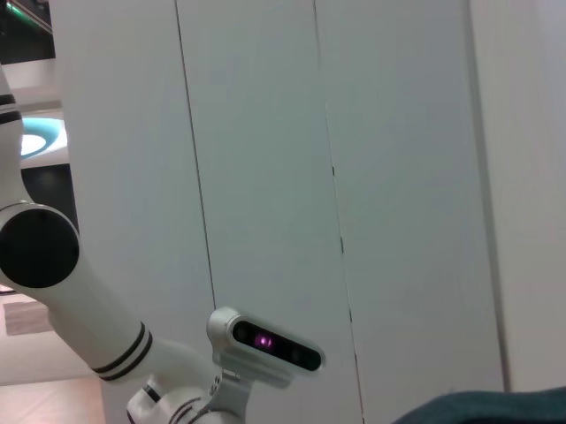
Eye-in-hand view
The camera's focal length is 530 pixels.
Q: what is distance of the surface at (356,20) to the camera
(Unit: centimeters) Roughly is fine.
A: 134 centimeters
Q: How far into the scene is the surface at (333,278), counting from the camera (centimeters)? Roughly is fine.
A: 136 centimeters
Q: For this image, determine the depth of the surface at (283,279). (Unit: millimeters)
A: 1372 millimeters
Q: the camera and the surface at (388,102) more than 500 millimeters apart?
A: yep
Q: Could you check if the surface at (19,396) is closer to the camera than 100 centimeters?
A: nope
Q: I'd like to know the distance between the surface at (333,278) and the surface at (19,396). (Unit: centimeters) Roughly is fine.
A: 259 centimeters
